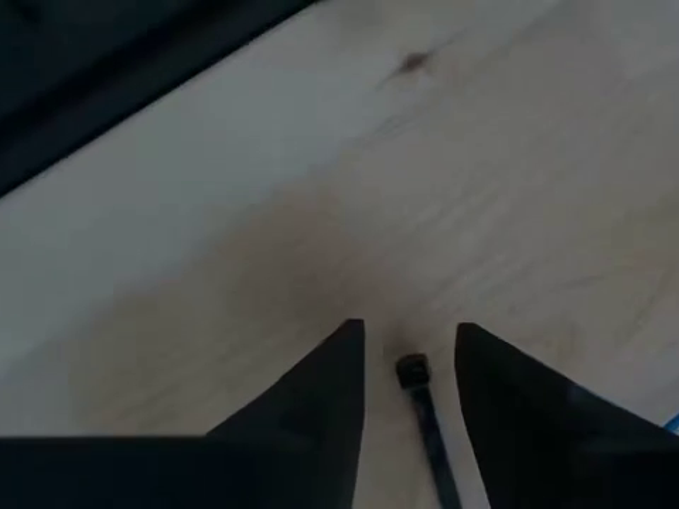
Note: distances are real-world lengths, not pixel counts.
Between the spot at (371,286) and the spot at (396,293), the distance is 0.007 metres.
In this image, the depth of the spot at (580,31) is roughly 0.115 metres.
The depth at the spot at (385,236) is 0.112 metres.
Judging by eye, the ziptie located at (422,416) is 0.114 metres from the camera.
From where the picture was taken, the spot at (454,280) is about 0.114 metres away.
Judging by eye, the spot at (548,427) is 0.059 metres from the camera.
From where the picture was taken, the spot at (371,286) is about 0.112 metres away.
